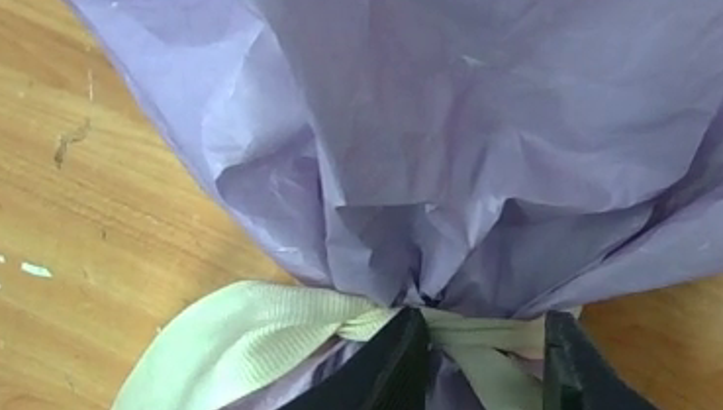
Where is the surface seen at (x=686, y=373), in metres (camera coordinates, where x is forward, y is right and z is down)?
(0.173, 0.070, 0.037)

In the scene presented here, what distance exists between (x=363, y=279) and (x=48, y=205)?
0.381 feet

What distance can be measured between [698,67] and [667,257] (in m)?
0.034

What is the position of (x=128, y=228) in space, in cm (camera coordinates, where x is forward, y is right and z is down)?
(22.1, -5.6, 0.6)

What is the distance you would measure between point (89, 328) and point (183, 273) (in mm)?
32

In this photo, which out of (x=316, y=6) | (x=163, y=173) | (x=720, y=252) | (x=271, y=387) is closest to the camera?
(x=316, y=6)

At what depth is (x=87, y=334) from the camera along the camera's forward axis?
23.1cm

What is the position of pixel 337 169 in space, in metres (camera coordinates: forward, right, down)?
(0.128, -0.003, -0.005)

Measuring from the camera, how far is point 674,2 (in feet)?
0.403

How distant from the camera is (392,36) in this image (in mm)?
125

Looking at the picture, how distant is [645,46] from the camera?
126 millimetres

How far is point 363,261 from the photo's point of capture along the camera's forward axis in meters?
0.140

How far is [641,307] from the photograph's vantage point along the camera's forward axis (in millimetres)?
174

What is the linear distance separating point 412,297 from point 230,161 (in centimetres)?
3.8

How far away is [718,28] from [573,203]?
0.117 ft

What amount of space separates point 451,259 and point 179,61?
59mm

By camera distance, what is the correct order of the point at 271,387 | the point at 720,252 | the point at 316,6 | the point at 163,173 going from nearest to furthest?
the point at 316,6 < the point at 720,252 < the point at 271,387 < the point at 163,173

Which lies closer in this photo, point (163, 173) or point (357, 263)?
point (357, 263)

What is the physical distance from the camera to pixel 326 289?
15.5cm

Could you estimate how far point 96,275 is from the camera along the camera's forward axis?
0.744ft

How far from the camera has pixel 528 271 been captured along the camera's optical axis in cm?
14.5

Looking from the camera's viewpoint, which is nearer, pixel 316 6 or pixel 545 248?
pixel 316 6

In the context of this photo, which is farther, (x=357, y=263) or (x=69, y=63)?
(x=69, y=63)
